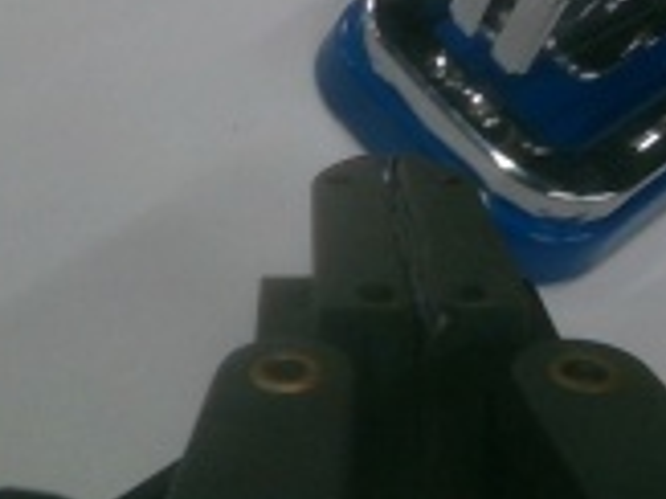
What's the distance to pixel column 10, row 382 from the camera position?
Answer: 0.112 meters
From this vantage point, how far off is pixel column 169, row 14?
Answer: 0.148 meters
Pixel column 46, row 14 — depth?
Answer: 0.142 meters
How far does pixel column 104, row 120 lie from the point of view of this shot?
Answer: 0.135 meters
